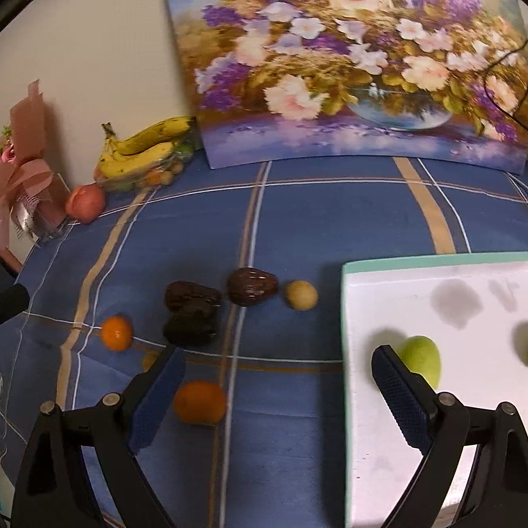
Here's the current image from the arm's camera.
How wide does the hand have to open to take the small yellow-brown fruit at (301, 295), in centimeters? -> About 2.6 cm, judging by the image.
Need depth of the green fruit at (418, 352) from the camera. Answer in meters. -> Approximately 0.141 m.
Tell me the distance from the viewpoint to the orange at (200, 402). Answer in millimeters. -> 153 mm, roughly.
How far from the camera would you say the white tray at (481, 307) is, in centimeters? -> 17.6 cm from the camera.
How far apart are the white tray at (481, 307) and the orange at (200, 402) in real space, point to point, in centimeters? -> Just about 25.5 cm.
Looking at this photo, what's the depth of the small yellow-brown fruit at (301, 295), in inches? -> Its depth is about 7.9 in.
